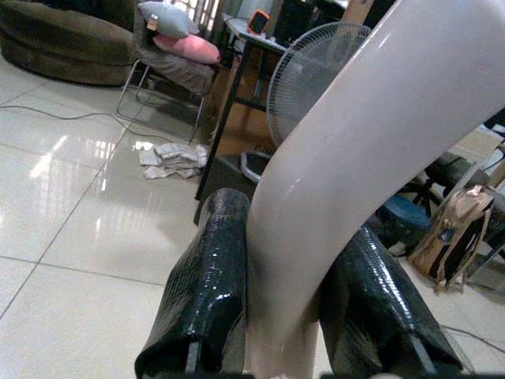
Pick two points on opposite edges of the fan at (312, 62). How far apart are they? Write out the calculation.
Real size ≈ 32.1 cm
Edge pixels: (267, 118), (344, 23)
Size in the image = √((344 - 267)² + (118 - 23)²) = 122 px
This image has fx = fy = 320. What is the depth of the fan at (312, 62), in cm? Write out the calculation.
Depth = focal length · real size / size in the image = 320 · 32.1 / 122 = 84.2 cm
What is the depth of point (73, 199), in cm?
106.5
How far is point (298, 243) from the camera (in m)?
0.06
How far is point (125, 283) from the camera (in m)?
0.87
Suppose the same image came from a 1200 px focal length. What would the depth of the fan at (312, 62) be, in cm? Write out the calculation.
Depth = focal length · real size / size in the image = 1200 · 32.1 / 122 = 315.7 cm
